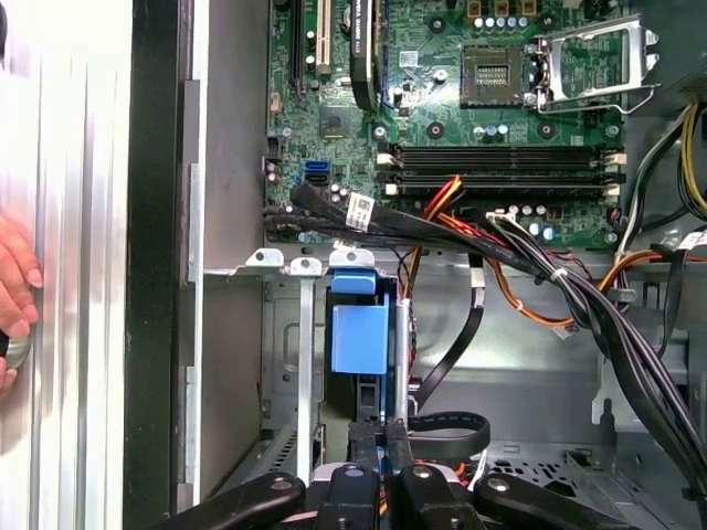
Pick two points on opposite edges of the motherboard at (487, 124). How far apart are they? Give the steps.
Physical size ≈ 24.2 cm
Edge pixels: (268, 124), (621, 124)
Size in the image = 621 - 268 = 353 px
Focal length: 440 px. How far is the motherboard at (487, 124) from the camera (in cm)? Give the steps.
Depth = focal length · physical size / size in the image = 440 · 24.2 / 353 = 30.2 cm
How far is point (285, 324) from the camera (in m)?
0.328
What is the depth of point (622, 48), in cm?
28.2
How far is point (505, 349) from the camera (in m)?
0.317
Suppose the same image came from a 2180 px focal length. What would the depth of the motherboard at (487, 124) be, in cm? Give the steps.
Depth = focal length · physical size / size in the image = 2180 · 24.2 / 353 = 149.5 cm
